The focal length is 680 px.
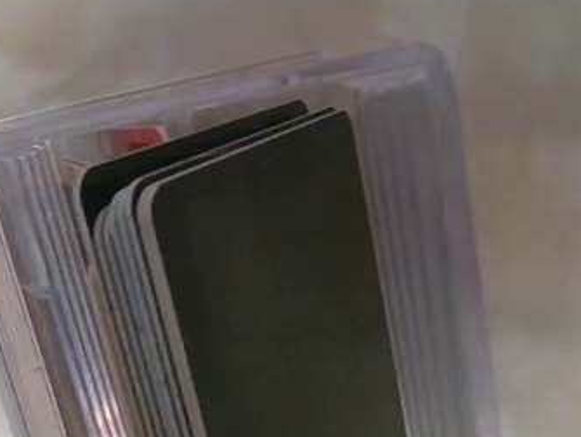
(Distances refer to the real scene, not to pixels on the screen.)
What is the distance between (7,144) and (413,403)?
0.355 ft

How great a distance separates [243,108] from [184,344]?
0.067m

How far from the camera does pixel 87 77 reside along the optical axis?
14.8 cm

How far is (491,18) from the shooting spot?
0.421 feet

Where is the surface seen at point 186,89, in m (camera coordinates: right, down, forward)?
(-0.022, -0.027, 0.143)

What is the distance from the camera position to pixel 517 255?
13.8 cm

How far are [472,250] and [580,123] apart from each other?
0.031 m

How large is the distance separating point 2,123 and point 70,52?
0.025 m

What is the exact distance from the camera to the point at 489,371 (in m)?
0.145

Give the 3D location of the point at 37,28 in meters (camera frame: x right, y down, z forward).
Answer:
(-0.056, -0.042, 0.148)

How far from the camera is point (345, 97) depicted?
0.138m

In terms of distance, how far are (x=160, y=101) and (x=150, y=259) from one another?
65 millimetres

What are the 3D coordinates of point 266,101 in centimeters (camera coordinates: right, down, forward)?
(-0.5, -2.4, 14.0)

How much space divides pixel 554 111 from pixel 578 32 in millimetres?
15

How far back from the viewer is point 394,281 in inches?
5.72

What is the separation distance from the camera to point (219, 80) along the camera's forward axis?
0.464ft

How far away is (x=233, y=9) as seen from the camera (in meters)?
0.138

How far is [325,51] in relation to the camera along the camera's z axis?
13.6 cm
